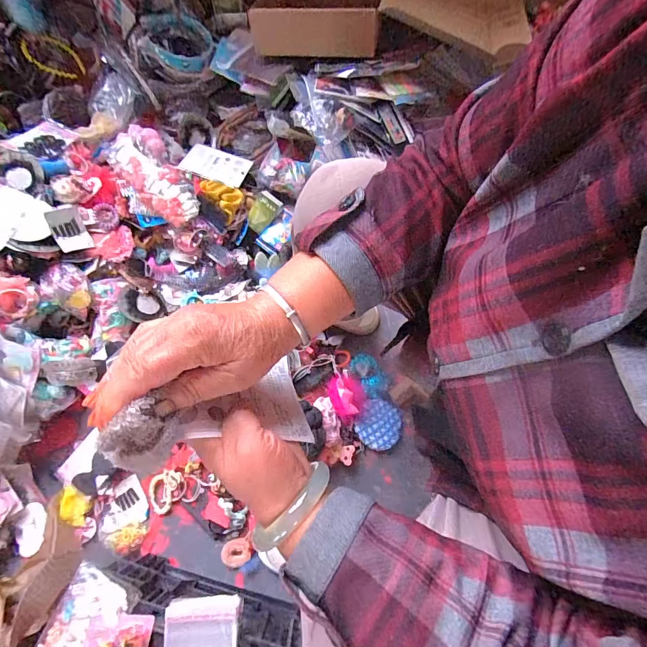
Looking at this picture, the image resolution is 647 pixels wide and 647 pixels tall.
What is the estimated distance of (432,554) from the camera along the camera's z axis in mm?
252

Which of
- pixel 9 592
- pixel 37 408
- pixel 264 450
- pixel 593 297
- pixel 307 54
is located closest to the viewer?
pixel 593 297

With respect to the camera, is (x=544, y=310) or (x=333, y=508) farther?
(x=333, y=508)

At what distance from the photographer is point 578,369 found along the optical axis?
19.4cm

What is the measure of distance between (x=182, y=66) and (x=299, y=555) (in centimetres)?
104.4

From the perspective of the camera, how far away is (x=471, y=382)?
25.3 cm

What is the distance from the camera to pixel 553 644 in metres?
0.218

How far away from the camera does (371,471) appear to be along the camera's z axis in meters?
0.748

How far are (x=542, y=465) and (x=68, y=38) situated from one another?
1.423m

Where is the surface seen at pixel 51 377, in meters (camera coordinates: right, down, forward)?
(-0.530, 0.106, 0.725)

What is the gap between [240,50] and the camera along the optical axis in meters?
0.889

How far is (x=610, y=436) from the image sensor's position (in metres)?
0.173

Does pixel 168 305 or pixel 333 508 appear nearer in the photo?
pixel 333 508

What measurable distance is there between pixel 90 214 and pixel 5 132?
0.960 ft

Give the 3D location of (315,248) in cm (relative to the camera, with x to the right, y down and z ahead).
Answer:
(-0.7, -6.0, 29.7)

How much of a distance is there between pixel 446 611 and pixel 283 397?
194 millimetres

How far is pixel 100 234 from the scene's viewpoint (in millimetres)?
795

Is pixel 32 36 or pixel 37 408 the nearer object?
pixel 37 408

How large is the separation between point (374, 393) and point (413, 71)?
743 millimetres

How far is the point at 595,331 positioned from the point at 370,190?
0.673 ft

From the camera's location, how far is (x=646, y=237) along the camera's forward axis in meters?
0.138

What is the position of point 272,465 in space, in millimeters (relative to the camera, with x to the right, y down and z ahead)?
(-34, 95, 250)

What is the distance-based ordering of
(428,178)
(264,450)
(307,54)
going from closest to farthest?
(264,450) < (428,178) < (307,54)
